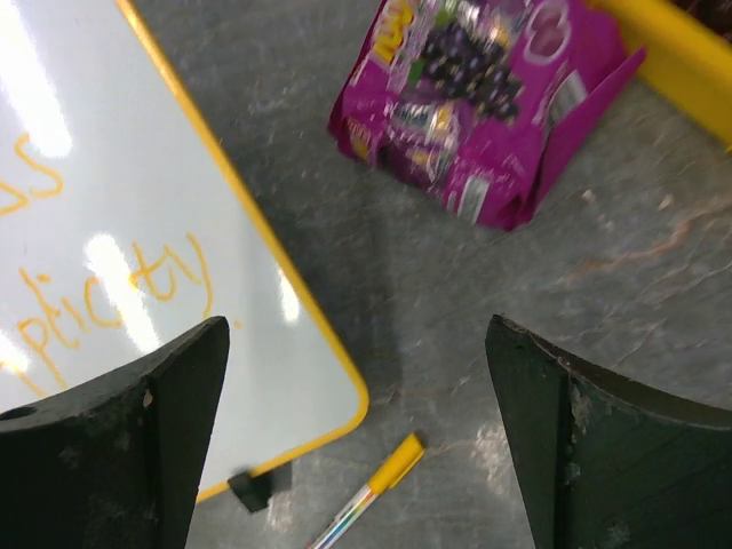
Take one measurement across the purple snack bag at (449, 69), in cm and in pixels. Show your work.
Real size ≈ 14.9 cm
Opposite edges: (372, 27), (582, 142)
Size in the image = sqrt((582 - 372)^2 + (142 - 27)^2) = 239 px
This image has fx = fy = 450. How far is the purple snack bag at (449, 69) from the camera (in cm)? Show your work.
Depth = focal length * real size / size in the image = 450 * 14.9 / 239 = 28.1 cm
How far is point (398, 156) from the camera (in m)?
0.277
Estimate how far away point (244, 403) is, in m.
0.260
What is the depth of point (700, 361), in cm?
27.0
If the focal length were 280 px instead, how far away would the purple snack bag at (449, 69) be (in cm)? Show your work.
Depth = focal length * real size / size in the image = 280 * 14.9 / 239 = 17.5 cm
